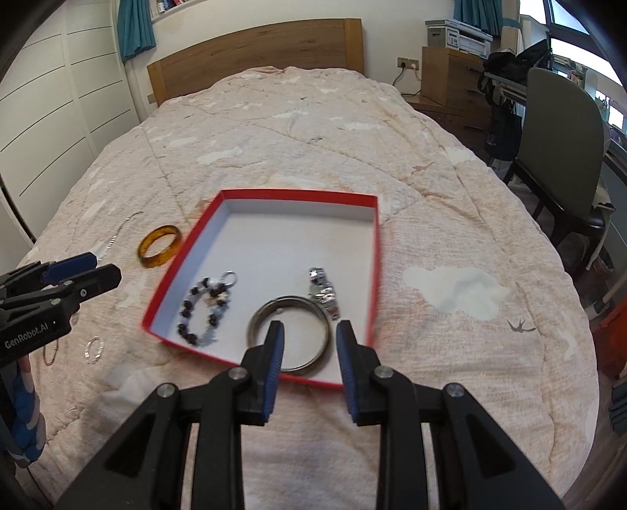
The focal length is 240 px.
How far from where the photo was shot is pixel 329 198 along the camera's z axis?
277 mm

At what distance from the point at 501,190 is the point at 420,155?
16.5cm

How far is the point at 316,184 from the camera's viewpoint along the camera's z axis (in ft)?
1.11

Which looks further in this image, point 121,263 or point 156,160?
point 156,160

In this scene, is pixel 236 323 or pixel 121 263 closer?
pixel 236 323

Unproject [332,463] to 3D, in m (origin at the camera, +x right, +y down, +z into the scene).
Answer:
(0.017, 0.146, 0.132)

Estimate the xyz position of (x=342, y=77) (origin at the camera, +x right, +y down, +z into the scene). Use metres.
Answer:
(0.160, -0.932, 0.927)

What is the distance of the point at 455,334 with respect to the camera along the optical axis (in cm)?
17.5

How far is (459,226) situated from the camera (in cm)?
26.3

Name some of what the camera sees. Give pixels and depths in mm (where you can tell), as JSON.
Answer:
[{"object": "amber bangle", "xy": [160, 251]}, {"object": "grey chair", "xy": [564, 149]}, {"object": "dark bangle", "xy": [290, 337]}, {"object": "red box", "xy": [374, 251], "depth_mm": 232}, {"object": "dark beaded bracelet", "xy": [204, 310]}, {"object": "silver watch", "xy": [323, 292], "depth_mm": 228}]

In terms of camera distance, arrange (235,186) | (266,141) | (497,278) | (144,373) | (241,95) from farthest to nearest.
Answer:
(241,95), (266,141), (235,186), (497,278), (144,373)

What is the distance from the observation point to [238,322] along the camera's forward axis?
22.1 centimetres

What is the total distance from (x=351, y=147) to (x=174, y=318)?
42.5cm

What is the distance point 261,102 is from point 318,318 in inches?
37.02

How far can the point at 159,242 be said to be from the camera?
0.30m

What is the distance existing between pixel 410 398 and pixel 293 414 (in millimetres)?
135

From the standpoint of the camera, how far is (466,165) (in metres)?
0.35

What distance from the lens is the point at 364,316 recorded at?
0.695ft
